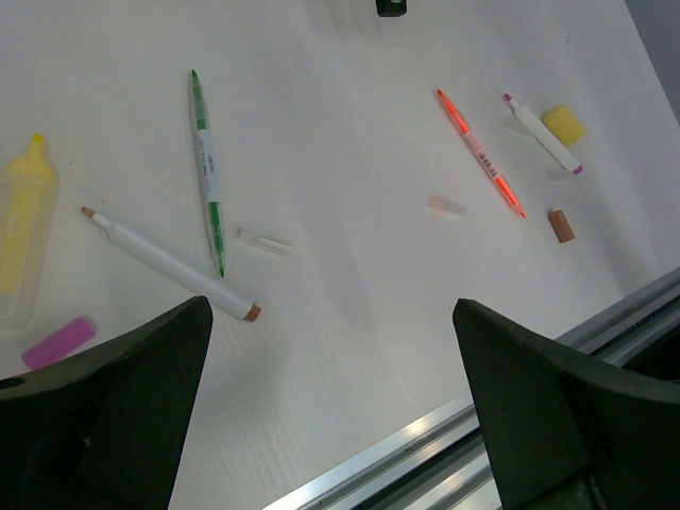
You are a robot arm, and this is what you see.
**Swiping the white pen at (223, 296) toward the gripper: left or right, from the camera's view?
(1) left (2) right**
2

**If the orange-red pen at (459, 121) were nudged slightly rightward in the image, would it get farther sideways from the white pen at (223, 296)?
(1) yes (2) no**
1

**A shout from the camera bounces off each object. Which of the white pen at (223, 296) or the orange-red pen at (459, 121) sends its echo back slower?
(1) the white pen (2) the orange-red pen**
2

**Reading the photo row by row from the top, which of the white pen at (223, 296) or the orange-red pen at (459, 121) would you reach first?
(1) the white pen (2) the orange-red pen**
2

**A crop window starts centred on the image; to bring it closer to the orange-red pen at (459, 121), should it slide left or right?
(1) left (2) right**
2

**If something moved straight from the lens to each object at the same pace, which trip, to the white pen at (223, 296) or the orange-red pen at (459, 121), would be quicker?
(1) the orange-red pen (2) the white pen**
2

